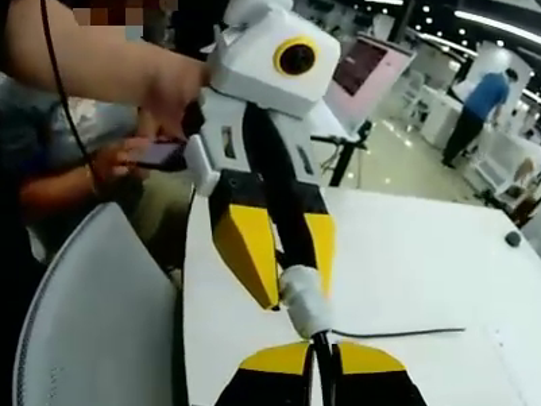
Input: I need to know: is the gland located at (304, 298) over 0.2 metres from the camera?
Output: No.
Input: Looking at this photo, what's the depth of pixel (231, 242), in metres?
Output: About 0.129 metres.
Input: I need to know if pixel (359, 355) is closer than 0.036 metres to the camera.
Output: No.
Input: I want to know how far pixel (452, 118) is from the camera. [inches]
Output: About 123.9 inches.
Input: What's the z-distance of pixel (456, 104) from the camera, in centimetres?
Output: About 322.7 centimetres.
